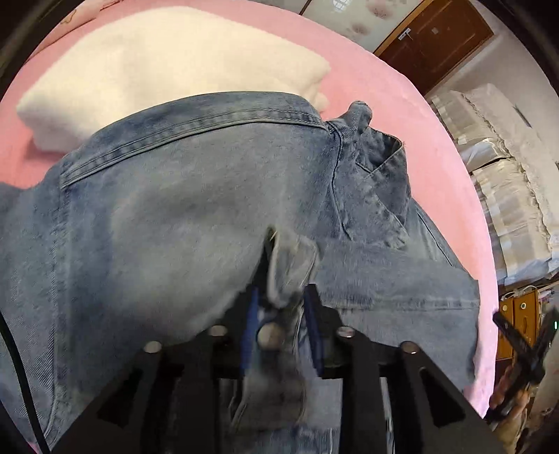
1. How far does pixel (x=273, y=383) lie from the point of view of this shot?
10.5 cm.
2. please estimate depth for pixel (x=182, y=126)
10.1 cm.
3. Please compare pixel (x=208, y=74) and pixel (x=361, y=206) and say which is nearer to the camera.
Pixel (x=208, y=74).
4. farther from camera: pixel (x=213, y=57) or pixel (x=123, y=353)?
Pixel (x=213, y=57).
